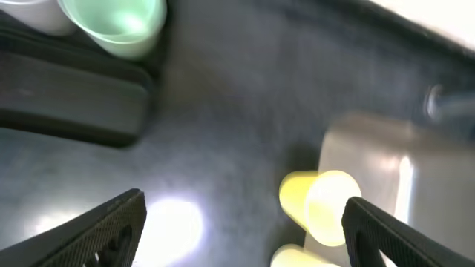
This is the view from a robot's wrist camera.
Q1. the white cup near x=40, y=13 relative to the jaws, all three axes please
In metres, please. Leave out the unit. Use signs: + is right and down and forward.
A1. [-0.17, -0.08, +0.14]

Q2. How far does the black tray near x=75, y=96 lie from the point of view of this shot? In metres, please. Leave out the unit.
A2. 0.26

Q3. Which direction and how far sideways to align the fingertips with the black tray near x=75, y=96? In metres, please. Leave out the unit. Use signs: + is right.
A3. -0.18

